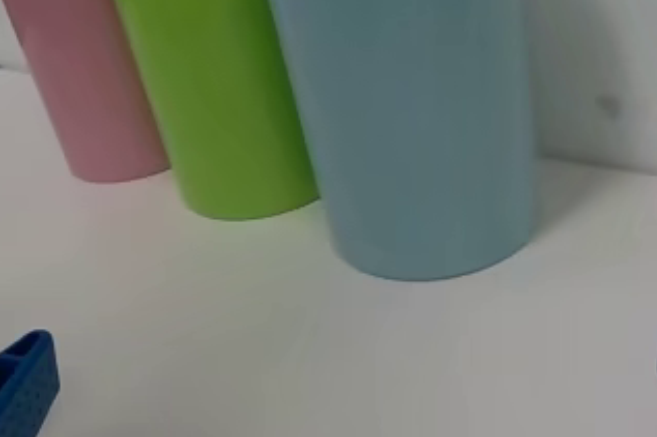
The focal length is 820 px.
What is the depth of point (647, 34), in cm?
54.8
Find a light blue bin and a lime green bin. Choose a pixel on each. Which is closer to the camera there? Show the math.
Light blue bin: pixel (405, 52), depth ≈ 44.8 cm
Lime green bin: pixel (197, 19), depth ≈ 55.5 cm
Comparison: 44.8 < 55.5
Answer: light blue bin
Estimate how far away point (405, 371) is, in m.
0.448
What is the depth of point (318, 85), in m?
0.482
